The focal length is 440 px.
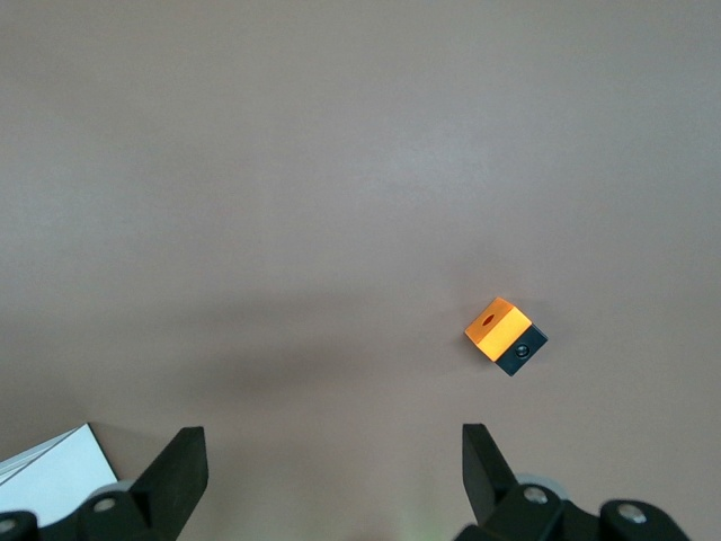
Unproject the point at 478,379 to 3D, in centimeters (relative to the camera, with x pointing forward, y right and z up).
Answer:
(65.0, 17.2, -16.0)

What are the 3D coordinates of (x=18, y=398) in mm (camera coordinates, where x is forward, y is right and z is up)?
(661, -528, -193)

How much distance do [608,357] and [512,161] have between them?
0.324 meters

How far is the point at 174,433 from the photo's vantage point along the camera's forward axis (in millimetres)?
666

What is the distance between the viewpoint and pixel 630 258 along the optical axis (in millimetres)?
624

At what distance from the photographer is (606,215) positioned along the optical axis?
617mm

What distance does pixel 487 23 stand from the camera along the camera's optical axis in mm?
586

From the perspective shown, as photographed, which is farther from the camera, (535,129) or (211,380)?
(211,380)

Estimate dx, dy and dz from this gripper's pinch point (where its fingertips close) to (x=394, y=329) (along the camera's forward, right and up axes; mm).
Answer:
(478, 57, -25)

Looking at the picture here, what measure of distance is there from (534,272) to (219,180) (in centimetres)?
47.1

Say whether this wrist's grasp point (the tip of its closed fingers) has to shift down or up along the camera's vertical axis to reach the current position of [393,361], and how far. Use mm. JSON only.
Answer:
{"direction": "down", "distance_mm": 72}

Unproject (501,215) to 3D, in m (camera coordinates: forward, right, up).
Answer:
(0.619, 0.197, 0.080)

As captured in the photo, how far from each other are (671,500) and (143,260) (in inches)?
34.72

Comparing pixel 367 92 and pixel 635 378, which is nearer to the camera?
pixel 367 92

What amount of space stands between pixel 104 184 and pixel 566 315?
69.5 cm

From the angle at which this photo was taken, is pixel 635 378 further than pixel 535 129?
Yes

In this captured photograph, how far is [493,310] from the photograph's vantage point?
0.610 metres

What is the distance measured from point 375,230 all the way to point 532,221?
0.223 meters

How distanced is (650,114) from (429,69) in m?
0.313

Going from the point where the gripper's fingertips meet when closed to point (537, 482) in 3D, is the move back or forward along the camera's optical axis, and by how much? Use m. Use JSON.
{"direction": "back", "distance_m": 0.045}

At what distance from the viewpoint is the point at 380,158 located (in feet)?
2.005

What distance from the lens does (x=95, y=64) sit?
600 mm

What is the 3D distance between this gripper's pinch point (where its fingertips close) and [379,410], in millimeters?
518

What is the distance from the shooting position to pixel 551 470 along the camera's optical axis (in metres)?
0.667

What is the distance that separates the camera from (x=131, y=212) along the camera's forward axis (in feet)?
2.053
